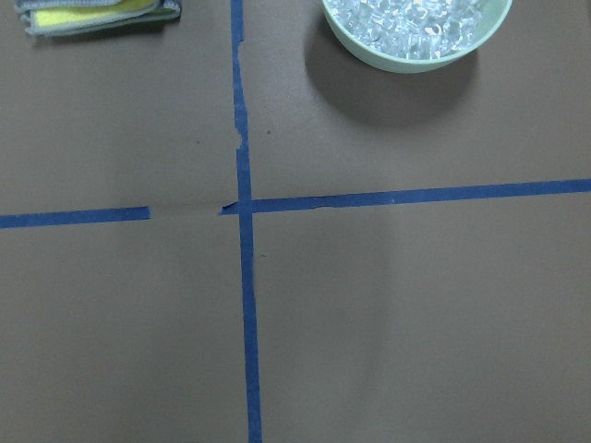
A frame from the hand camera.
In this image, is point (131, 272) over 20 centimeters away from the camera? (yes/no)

yes

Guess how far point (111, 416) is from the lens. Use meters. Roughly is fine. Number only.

0.31

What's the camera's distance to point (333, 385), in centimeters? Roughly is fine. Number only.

31

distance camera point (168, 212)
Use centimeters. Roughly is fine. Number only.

32

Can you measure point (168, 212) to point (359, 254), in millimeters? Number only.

147

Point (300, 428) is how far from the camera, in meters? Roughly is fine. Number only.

0.31

